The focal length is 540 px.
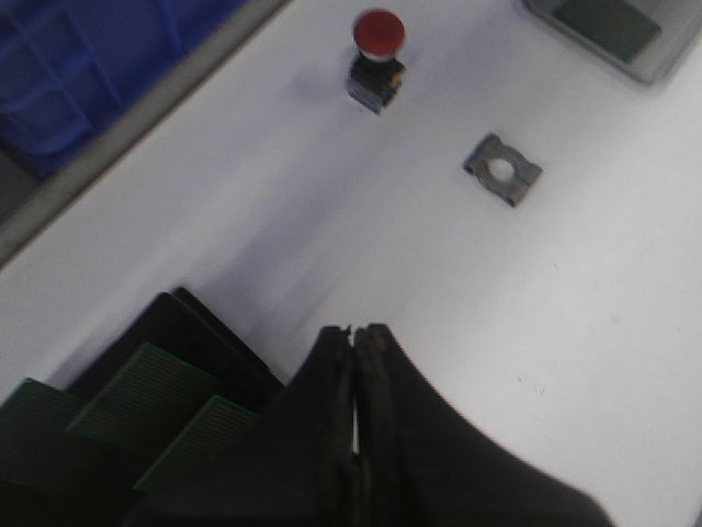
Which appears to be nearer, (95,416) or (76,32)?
(95,416)

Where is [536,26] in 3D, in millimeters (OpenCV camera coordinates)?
(171, -196, 500)

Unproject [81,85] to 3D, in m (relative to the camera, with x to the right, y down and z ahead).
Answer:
(-0.182, -0.104, 0.365)

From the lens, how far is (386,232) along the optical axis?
428 millimetres

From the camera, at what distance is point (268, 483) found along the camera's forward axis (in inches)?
2.39

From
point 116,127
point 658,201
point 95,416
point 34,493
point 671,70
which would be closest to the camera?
point 95,416

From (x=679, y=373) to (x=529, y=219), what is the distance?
15.4 cm

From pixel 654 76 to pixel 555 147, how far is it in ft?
0.386

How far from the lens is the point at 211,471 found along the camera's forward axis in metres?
0.064

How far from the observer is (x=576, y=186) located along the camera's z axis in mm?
446

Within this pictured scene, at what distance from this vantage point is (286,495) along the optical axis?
5.7 cm

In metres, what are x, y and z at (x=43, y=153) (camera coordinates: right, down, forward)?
(-0.221, -0.061, 0.388)

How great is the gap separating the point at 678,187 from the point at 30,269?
1.699 ft

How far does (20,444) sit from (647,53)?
0.560 metres

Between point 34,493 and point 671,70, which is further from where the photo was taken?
point 671,70

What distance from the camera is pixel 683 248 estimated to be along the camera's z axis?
1.405 ft

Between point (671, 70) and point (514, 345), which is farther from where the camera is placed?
point (671, 70)

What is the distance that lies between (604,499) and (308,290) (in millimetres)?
249

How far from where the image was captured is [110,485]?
0.329m

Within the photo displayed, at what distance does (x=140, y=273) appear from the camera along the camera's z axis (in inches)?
16.20

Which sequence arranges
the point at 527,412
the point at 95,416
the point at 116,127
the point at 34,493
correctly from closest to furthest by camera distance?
the point at 95,416
the point at 34,493
the point at 527,412
the point at 116,127

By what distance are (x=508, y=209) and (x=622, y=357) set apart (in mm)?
138

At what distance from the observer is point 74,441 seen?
1.034 feet
